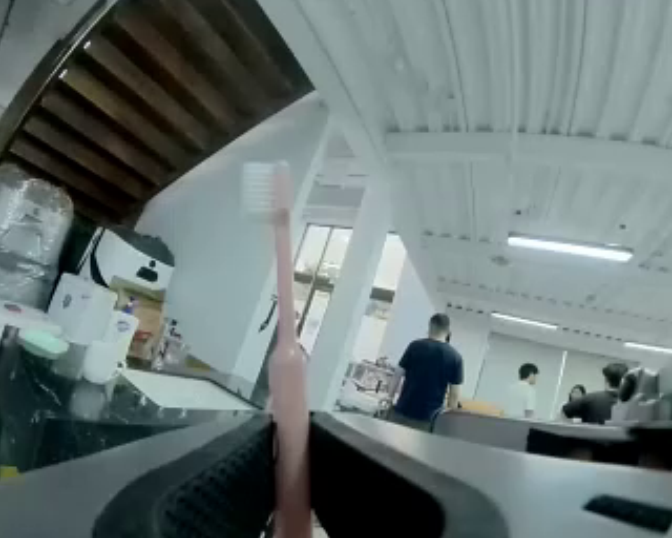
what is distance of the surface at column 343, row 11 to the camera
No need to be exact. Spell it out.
One hundred fifty-nine centimetres.

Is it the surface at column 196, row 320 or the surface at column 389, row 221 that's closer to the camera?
The surface at column 196, row 320.

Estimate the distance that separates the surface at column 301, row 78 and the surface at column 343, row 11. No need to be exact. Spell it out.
Sixty centimetres.

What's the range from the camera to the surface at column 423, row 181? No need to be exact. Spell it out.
Three hundred fifteen centimetres.

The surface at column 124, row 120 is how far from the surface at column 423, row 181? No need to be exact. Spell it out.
Two hundred seventy-two centimetres.

